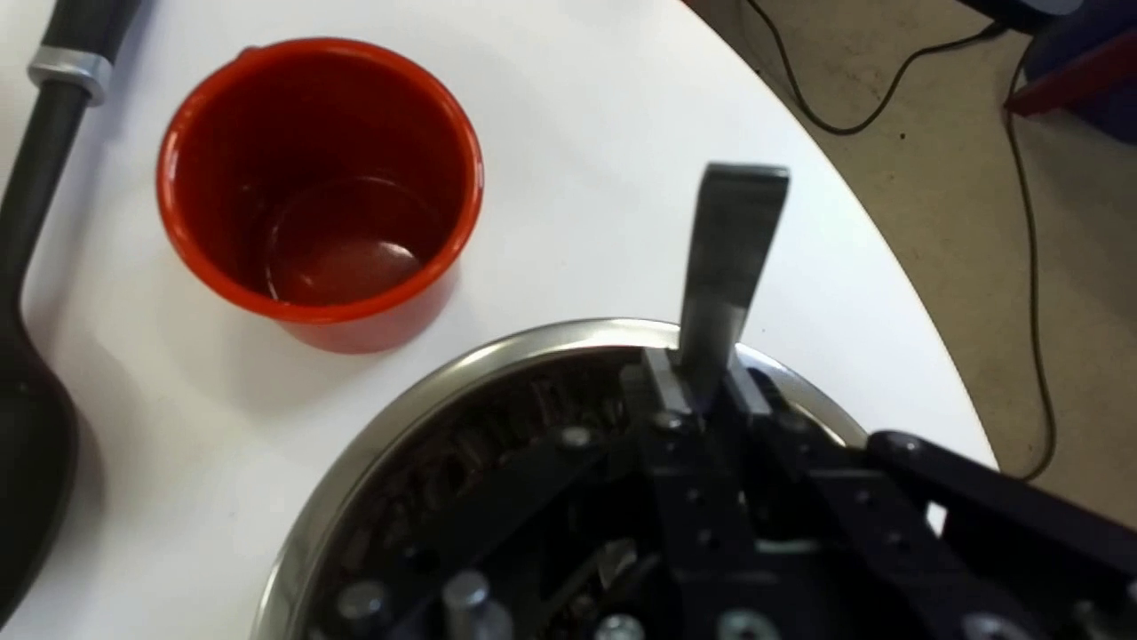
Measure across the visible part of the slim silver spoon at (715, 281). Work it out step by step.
Physical size ≈ 1.5 cm
Endpoints: (685, 274), (755, 292)
Apparent size = √((755 - 685)² + (292 - 274)²) = 72 px
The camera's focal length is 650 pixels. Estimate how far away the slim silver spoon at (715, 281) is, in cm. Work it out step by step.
Depth = focal length × physical size / apparent size = 650 × 1.5 / 72 = 13.5 cm
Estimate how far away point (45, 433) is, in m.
0.218
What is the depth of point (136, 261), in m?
0.258
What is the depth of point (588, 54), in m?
0.314
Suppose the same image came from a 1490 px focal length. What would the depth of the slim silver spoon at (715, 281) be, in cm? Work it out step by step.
Depth = focal length × physical size / apparent size = 1490 × 1.5 / 72 = 31.0 cm
